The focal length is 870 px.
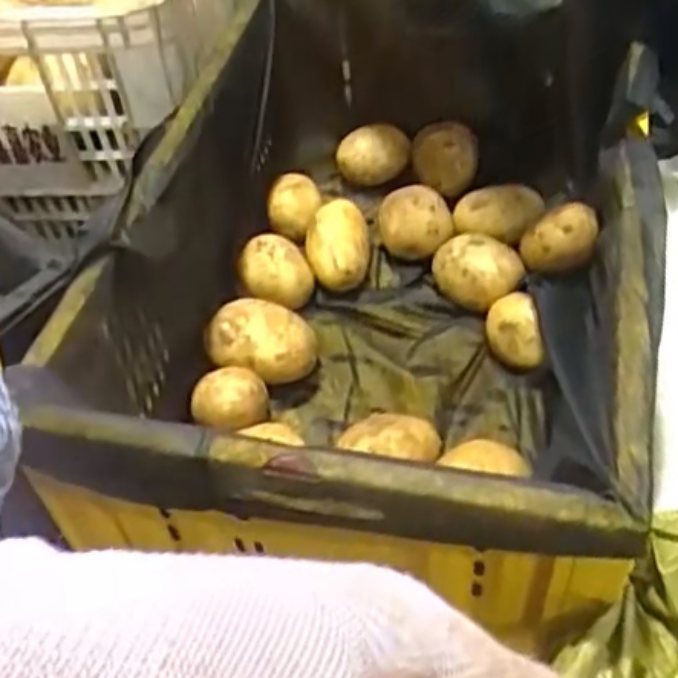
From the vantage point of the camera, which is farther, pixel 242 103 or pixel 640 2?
pixel 242 103

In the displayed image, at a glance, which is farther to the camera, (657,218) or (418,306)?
(418,306)

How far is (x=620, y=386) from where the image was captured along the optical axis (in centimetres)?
52.8

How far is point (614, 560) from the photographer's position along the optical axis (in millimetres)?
494

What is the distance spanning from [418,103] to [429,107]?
0.013 meters

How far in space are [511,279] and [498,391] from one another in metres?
0.111

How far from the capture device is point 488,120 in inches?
37.92

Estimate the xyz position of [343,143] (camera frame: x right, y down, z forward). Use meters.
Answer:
(0.005, -0.221, 0.974)

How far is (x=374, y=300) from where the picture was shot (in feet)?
2.839

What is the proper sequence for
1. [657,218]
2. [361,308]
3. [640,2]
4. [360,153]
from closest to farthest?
[657,218]
[640,2]
[361,308]
[360,153]

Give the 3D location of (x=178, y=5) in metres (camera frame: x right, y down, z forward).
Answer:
(-0.148, -0.307, 0.791)

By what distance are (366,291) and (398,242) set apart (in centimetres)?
6.4

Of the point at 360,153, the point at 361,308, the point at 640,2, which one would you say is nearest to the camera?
the point at 640,2

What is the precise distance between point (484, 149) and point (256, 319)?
37.8 centimetres

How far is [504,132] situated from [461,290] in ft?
0.764

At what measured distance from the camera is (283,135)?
1000 millimetres

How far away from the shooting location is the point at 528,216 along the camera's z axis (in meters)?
0.863

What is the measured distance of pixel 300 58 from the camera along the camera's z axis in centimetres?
96.2

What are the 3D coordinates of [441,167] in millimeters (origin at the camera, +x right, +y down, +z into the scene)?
(112, -188, 944)

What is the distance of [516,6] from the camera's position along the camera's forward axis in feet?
2.809

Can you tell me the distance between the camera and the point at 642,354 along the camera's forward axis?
541 mm

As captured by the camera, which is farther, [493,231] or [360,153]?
[360,153]

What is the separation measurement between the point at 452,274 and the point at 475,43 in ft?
0.818
